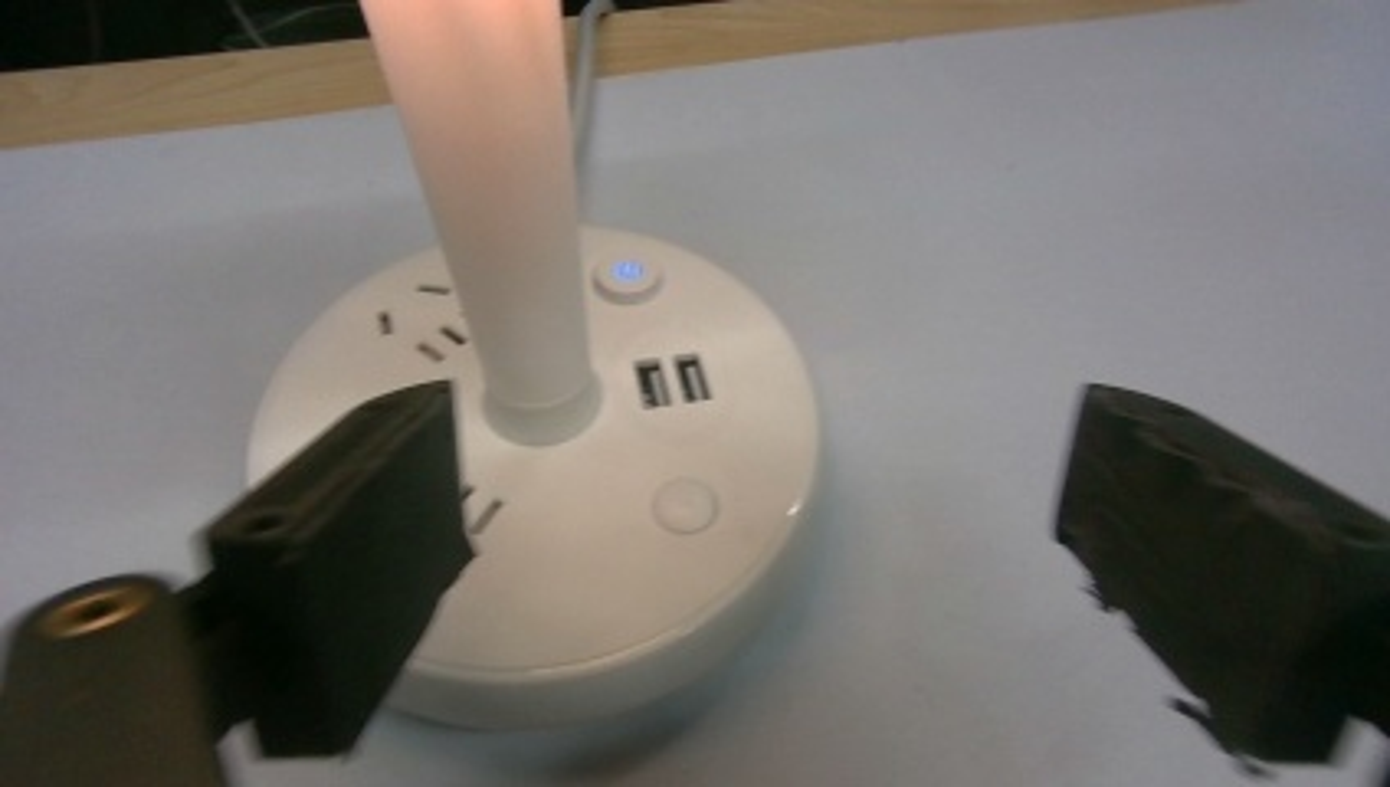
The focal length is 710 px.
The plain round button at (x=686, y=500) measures 12mm across.
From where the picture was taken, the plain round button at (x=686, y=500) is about 135mm away.
